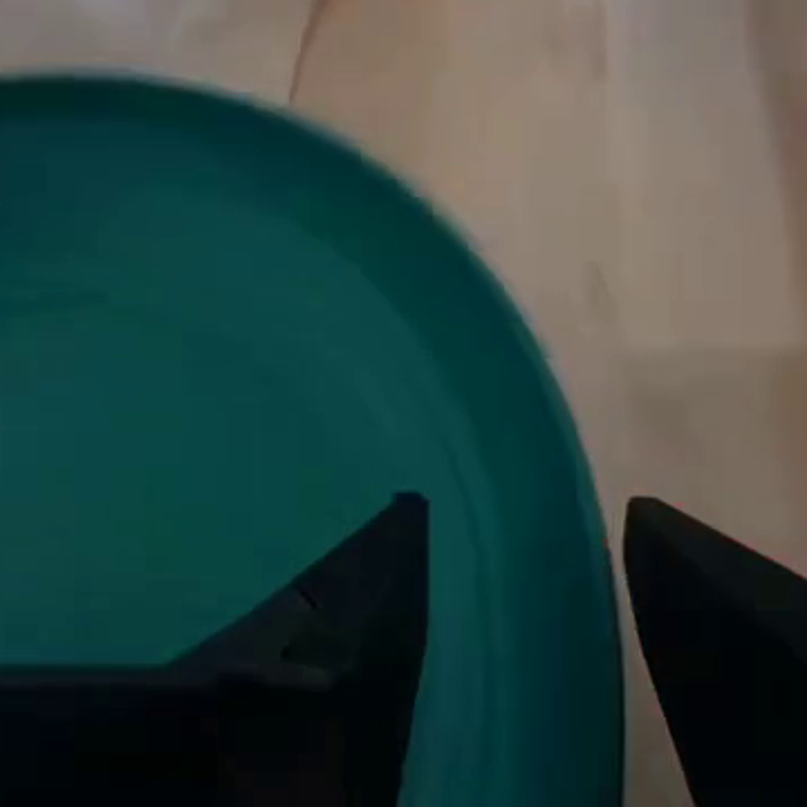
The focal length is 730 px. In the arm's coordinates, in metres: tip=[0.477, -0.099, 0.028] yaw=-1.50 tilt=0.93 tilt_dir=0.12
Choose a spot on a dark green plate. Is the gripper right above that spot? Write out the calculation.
Dark green plate: at (137, 337)
Where the gripper would land: (541, 570)
Gap right in the picture ≈ -0.081 m
Gap up in the picture ≈ 0.050 m
Picture right, in the arm's axes = (cos(yaw), sin(yaw)) = (cos(-1.50), sin(-1.50)) = (0.071, -0.997)
Picture up, in the arm's axes = (-sin(yaw), cos(yaw)) = (0.997, 0.071)
Move = gap right × picture right + gap up × picture up = -0.081 × (0.071, -0.997) + 0.050 × (0.997, 0.071) = (0.044, 0.084) m
Target = tip + move = (0.477, -0.099) + (0.044, 0.084) = (0.521, -0.015) m
Length of the move = √(0.044² + 0.084²) = 0.095 m
Lined up (within 0.02 m)? 0.095 ≥ 0.02, so no
